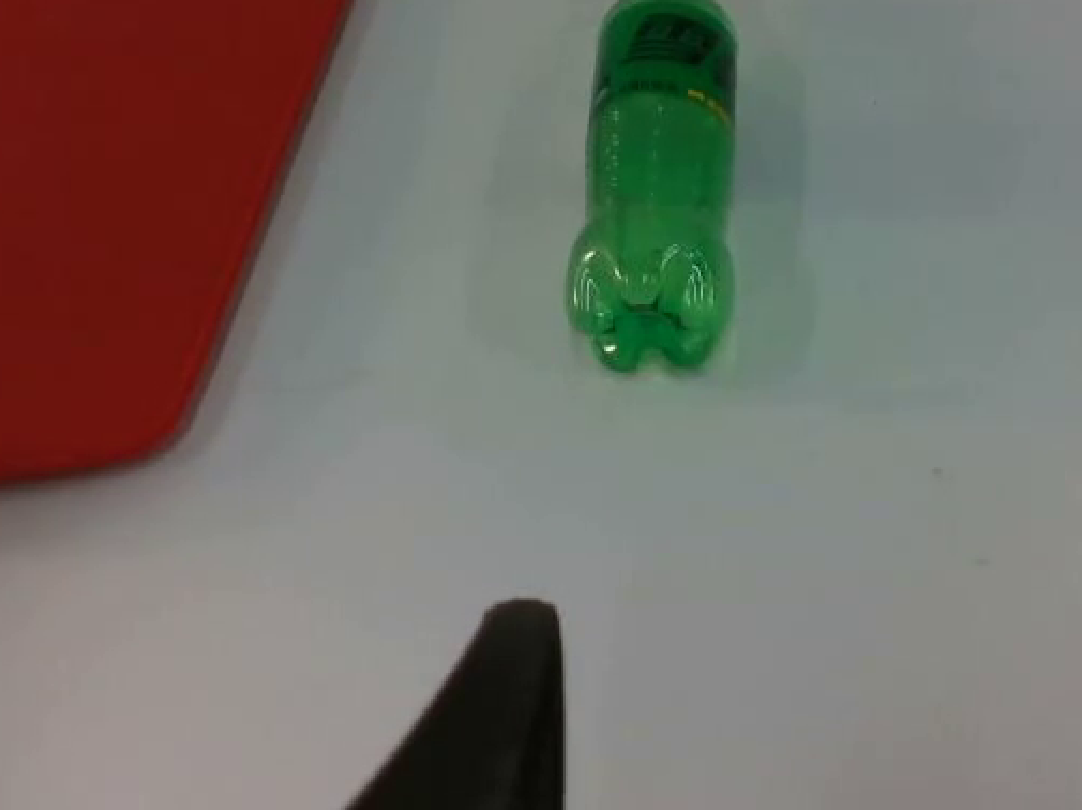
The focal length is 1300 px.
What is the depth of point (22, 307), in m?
0.529
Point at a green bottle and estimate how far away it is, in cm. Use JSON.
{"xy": [650, 275], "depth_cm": 45.5}
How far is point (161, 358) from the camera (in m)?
0.507
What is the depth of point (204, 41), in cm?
63.6
